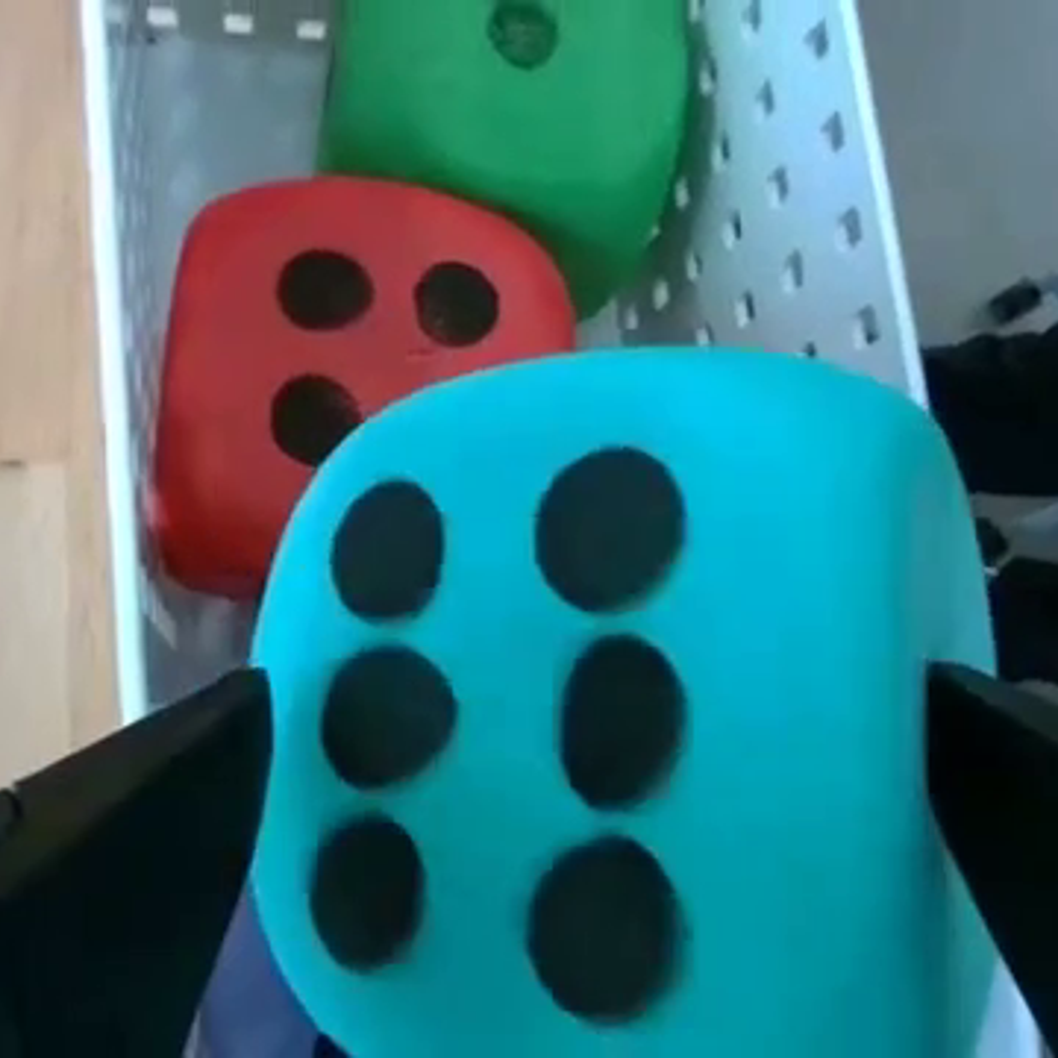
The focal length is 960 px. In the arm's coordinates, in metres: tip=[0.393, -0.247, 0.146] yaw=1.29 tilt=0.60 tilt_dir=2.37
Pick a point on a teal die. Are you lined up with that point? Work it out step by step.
Teal die: pixel (624, 706)
Going straight down, the gripper lands at: (601, 703)
Error right in the picture ≈ -0.005 m (as if seen from straight overhead; perspective puts the point's pixel right of the landing spot)
Error up in the picture ≈ 0.000 m
Picture right, in the arm's axes = (cos(yaw), sin(yaw)) = (cos(1.29), sin(1.29)) = (0.277, 0.961)
Picture up, in the arm's axes = (-sin(yaw), cos(yaw)) = (-0.961, 0.277)
Move = error right · picture right + error up · picture up = -0.005 · (0.277, 0.961) + 0.000 · (-0.961, 0.277) = (-0.001, -0.005) m
Target = tip + move = (0.393, -0.247) + (-0.001, -0.005) = (0.392, -0.252) m
Length of the move = √((-0.001)² + (-0.005)²) = 0.005 m
Lined up (within 0.02 m)? 0.005 < 0.02, so yes
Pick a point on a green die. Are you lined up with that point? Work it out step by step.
Green die: pixel (506, 107)
Going straight down, the gripper lands at: (601, 703)
Error right in the picture ≈ 0.011 m (as if seen from straight overhead; perspective puts the point's pixel left of the landing spot)
Error up in the picture ≈ 0.126 m
Picture right, in the arm's axes = (cos(yaw), sin(yaw)) = (cos(1.29), sin(1.29)) = (0.277, 0.961)
Picture up, in the arm's axes = (-sin(yaw), cos(yaw)) = (-0.961, 0.277)
Move = error right · picture right + error up · picture up = 0.011 · (0.277, 0.961) + 0.126 · (-0.961, 0.277) = (-0.118, 0.045) m
Target = tip + move = (0.393, -0.247) + (-0.118, 0.045) = (0.275, -0.202) m
Length of the move = √((-0.118)² + 0.045²) = 0.126 m
Lined up (within 0.02 m)? 0.126 ≥ 0.02, so no
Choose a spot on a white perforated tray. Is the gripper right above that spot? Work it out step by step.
White perforated tray: pixel (830, 204)
Going straight down, the gripper lands at: (601, 703)
Error right in the picture ≈ 0.070 m
Error up in the picture ≈ 0.099 m
Picture right, in the arm's axes = (cos(yaw), sin(yaw)) = (cos(1.29), sin(1.29)) = (0.277, 0.961)
Picture up, in the arm's axes = (-sin(yaw), cos(yaw)) = (-0.961, 0.277)
Move = error right · picture right + error up · picture up = 0.070 · (0.277, 0.961) + 0.099 · (-0.961, 0.277) = (-0.076, 0.095) m
Target = tip + move = (0.393, -0.247) + (-0.076, 0.095) = (0.317, -0.152) m
Length of the move = √((-0.076)² + 0.095²) = 0.122 m
Lined up (within 0.02 m)? 0.122 ≥ 0.02, so no
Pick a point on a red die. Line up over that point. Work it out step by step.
Red die: pixel (345, 371)
Going straight down, the gripper lands at: (601, 703)
Error right in the picture ≈ -0.022 m
Error up in the picture ≈ 0.061 m
Picture right, in the arm's axes = (cos(yaw), sin(yaw)) = (cos(1.29), sin(1.29)) = (0.277, 0.961)
Picture up, in the arm's axes = (-sin(yaw), cos(yaw)) = (-0.961, 0.277)
Move = error right · picture right + error up · picture up = -0.022 · (0.277, 0.961) + 0.061 · (-0.961, 0.277) = (-0.065, -0.004) m
Target = tip + move = (0.393, -0.247) + (-0.065, -0.004) = (0.328, -0.251) m
Length of the move = √((-0.065)² + (-0.004)²) = 0.065 m
Already lined up (within 0.02 m)? 0.065 ≥ 0.02, so no
